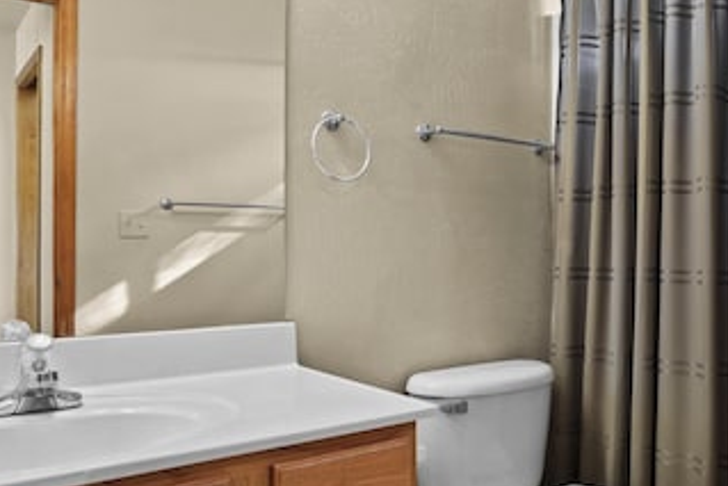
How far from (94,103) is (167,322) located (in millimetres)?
470

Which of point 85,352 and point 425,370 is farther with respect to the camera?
point 425,370

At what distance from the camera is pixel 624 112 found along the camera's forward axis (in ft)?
6.50

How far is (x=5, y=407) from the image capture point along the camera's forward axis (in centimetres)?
128

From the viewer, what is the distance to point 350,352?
1838mm

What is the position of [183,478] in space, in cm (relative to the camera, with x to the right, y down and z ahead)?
(-24, 33, 102)

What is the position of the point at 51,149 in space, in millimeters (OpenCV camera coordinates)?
(-603, -181, 1489)

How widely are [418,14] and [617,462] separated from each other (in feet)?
4.52

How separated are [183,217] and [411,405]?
2.25ft

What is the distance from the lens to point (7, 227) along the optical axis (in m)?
1.44

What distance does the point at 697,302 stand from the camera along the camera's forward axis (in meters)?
1.77

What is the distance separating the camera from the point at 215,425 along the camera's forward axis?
1157 mm

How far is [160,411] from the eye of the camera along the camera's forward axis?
1.30m

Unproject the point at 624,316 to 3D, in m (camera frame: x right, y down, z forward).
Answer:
(0.74, 0.21, 1.95)

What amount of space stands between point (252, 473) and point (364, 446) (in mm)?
199

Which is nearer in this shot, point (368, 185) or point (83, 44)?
point (83, 44)

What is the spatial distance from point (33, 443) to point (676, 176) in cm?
158

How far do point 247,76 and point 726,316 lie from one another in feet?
4.39

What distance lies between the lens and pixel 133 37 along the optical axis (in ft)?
5.15

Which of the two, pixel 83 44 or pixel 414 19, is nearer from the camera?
pixel 83 44

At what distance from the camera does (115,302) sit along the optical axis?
1523mm
